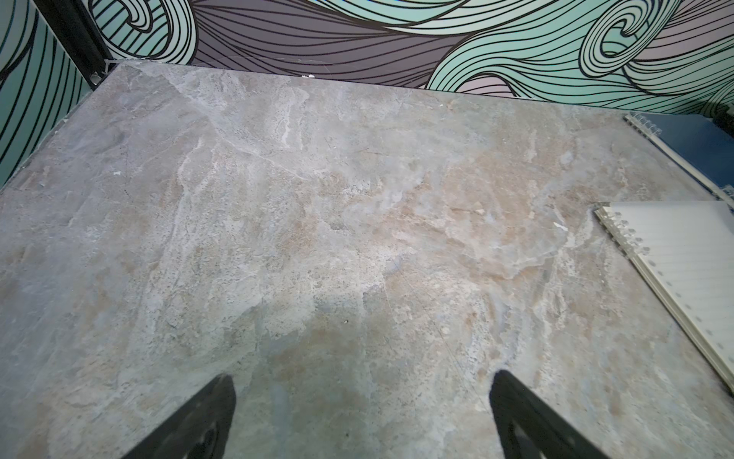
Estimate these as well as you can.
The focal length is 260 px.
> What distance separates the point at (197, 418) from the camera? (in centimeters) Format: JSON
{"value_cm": 7.3}
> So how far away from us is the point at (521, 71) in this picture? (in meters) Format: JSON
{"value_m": 0.397}
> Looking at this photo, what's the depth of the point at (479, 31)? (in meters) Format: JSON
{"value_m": 0.356}
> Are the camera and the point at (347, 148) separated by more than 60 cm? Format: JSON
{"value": false}
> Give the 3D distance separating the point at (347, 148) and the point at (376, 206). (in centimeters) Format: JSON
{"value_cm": 8.0}
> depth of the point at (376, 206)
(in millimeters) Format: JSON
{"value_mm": 234}
